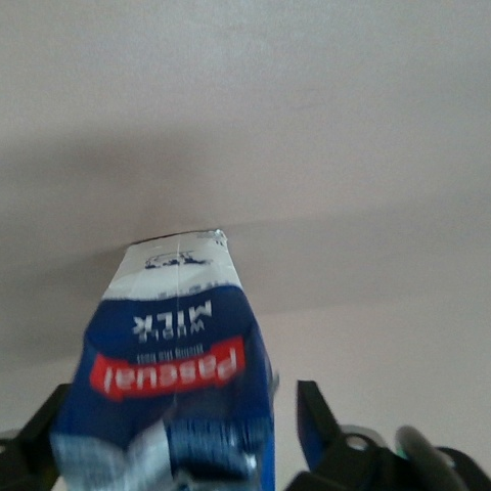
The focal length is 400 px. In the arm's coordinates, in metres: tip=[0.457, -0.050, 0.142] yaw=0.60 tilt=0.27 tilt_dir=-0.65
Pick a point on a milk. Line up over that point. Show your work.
Milk: at (176, 368)
Spot straight below the gripper: (180, 258)
Gap right in the image ~ -0.004 m
Gap up in the image ~ 0.019 m, after correcting for the viewing angle (in raw pixels, the point is below the landing spot)
Image right, in the arm's axes = (cos(yaw), sin(yaw)) = (cos(0.60), sin(0.60)) = (0.825, 0.565)
Image up, in the arm's axes = (-sin(yaw), cos(yaw)) = (-0.565, 0.825)
Move = gap right * image right + gap up * image up = -0.004 * (0.825, 0.565) + 0.019 * (-0.565, 0.825) = (-0.014, 0.013) m
New position = tip + move = (0.457, -0.050) + (-0.014, 0.013) = (0.443, -0.037) m
Length of the move = sqrt((-0.014)**2 + 0.013**2) = 0.019 m
Lined up before moving (within 0.02 m)? 0.019 < 0.02, so yes
